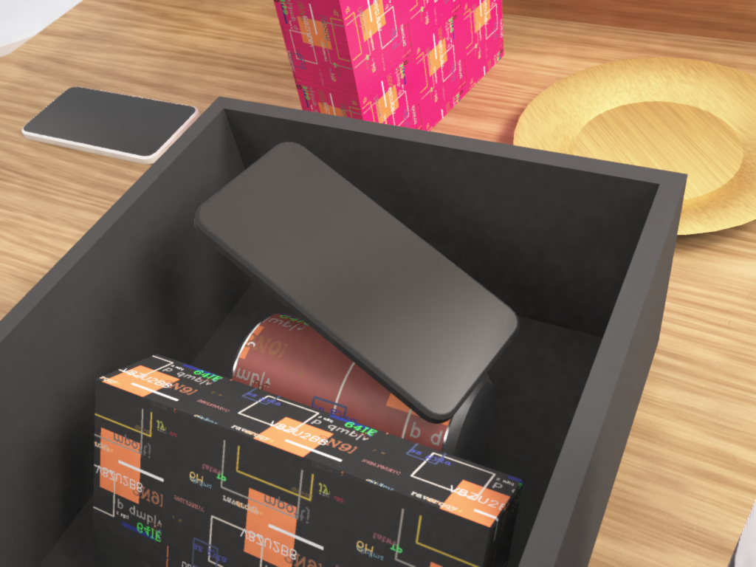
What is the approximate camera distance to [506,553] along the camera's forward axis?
0.303m

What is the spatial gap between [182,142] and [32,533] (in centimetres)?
21.4

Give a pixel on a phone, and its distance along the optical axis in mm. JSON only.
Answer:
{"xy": [359, 279], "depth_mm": 357}

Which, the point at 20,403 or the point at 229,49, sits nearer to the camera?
the point at 20,403

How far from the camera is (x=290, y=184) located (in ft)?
1.228

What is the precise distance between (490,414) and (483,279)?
0.302ft

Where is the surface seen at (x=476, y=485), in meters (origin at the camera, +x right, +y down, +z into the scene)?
(0.037, 0.076, 0.294)

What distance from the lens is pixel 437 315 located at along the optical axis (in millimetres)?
356

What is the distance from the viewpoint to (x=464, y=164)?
0.392m

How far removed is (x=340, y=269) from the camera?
0.357m

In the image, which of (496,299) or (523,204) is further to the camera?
(523,204)

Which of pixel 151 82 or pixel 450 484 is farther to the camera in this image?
pixel 151 82

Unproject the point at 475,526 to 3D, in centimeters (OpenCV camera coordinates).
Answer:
(3.4, 8.4, 27.1)

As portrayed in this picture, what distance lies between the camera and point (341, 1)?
46.2cm

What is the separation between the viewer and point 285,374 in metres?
0.375

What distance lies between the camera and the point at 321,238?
363 millimetres

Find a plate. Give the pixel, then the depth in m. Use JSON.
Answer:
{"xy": [659, 129], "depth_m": 0.553}

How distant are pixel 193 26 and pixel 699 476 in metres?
0.629

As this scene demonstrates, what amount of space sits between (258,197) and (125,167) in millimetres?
305
